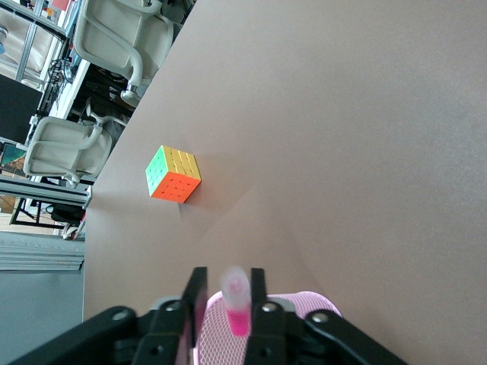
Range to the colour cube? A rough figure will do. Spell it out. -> Seventeen inches
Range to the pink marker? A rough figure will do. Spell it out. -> Six inches
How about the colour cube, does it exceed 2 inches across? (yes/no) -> Yes
